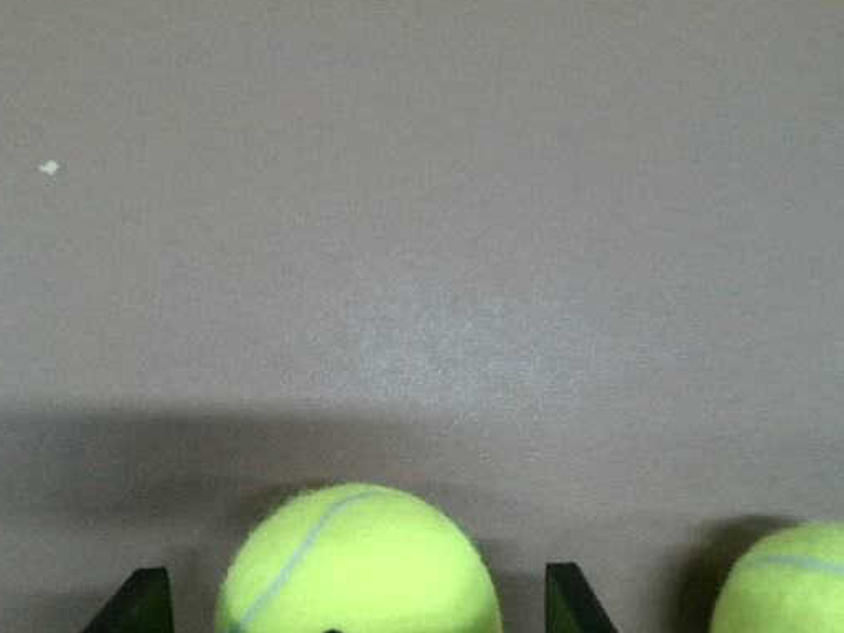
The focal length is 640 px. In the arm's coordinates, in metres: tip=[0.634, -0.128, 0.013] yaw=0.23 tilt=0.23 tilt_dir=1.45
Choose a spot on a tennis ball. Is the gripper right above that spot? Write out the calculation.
Tennis ball: at (358, 615)
Going straight down, the gripper lands at: (360, 592)
Offset right in the picture: about -0.001 m
Offset up in the picture: about 0.005 m (measured parallel to the ground, though from here the point appears below the landing spot)
Picture right, in the arm's axes = (cos(yaw), sin(yaw)) = (cos(0.23), sin(0.23)) = (0.974, 0.228)
Picture up, in the arm's axes = (-sin(yaw), cos(yaw)) = (-0.228, 0.974)
Move = offset right * picture right + offset up * picture up = -0.001 * (0.974, 0.228) + 0.005 * (-0.228, 0.974) = (-0.002, 0.005) m
New position = tip + move = (0.634, -0.128) + (-0.002, 0.005) = (0.632, -0.123) m
Length of the move = sqrt((-0.002)^2 + 0.005^2) = 0.005 m
Lined up (within 0.02 m)? 0.005 < 0.02, so yes
